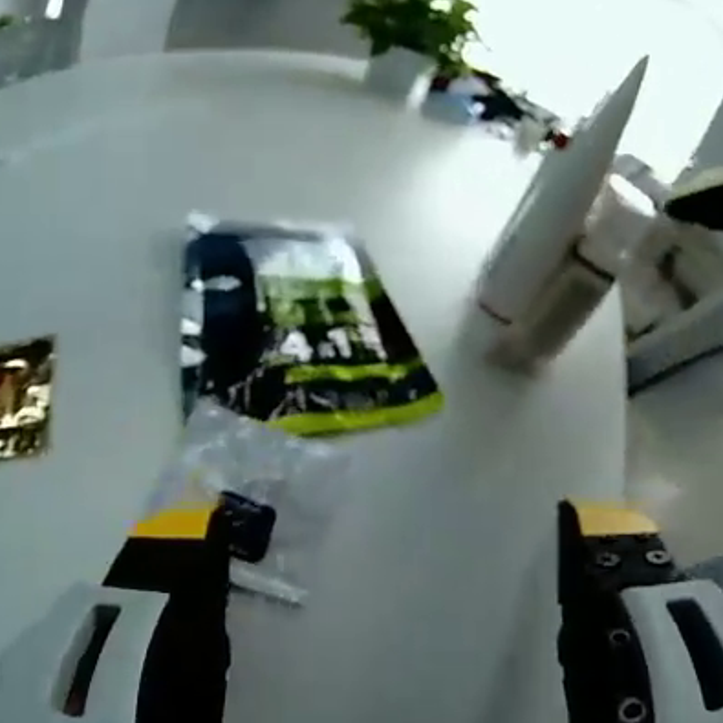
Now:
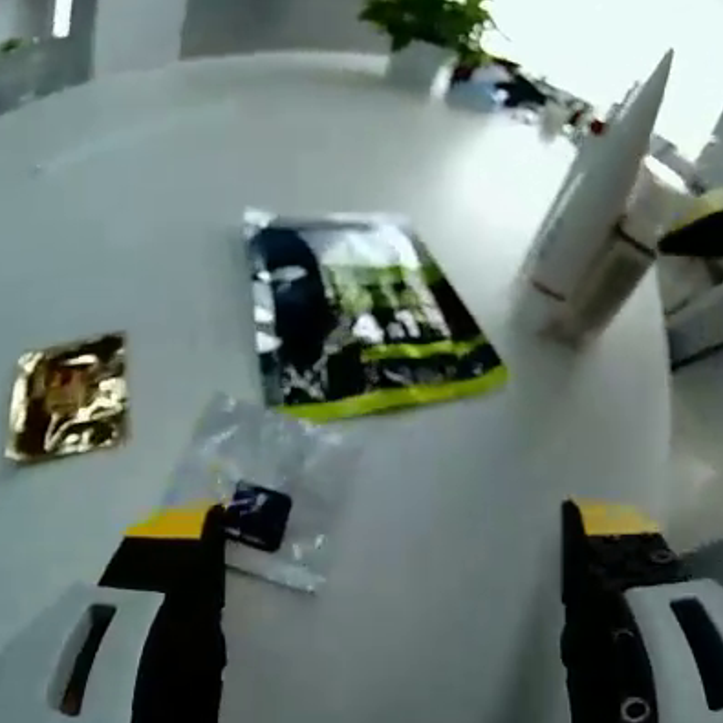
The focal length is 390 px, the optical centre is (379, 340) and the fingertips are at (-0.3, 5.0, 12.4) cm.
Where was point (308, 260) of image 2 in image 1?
[244, 270]
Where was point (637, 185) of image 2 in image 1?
[599, 204]
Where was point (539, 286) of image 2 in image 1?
[485, 308]
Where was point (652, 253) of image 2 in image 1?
[612, 277]
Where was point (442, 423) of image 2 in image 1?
[375, 449]
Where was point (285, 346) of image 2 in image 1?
[210, 361]
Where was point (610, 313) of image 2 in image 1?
[563, 339]
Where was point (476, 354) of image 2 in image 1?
[412, 378]
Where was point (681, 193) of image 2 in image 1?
[648, 215]
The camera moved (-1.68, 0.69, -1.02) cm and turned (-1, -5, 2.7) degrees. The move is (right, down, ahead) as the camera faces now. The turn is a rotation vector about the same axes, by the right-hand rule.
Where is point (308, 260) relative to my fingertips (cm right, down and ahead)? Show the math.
In image 1: (244, 270)
Lens distortion: too large to triangulate
Estimated depth ≈ 22.0 cm
Right of the camera = (x - centre x) · depth / focal length = (308 - 379) · 22.0 / 390 = -4.0 cm
Down from the camera = (y - centre y) · depth / focal length = (260 - 340) · 22.0 / 390 = -4.5 cm
Offset = (right, down, depth) - fingertips = (-4.0, -4.5, 22.0) - (-0.3, 5.0, 12.4) = (-3.7, -9.5, 9.6) cm
Would closing now pinch that exact spot? no
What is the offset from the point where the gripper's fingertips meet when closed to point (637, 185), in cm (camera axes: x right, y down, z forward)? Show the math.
In image 1: (599, 204)
Lens distortion: too large to triangulate
Estimated depth ≈ 15.3 cm
Right of the camera ≈ 13.0 cm
Down from the camera ≈ -7.8 cm
Offset = (right, down, depth) - fingertips = (13.0, -7.8, 15.3) - (-0.3, 5.0, 12.4) = (13.3, -12.8, 2.9) cm
Would closing now pinch that exact spot? no
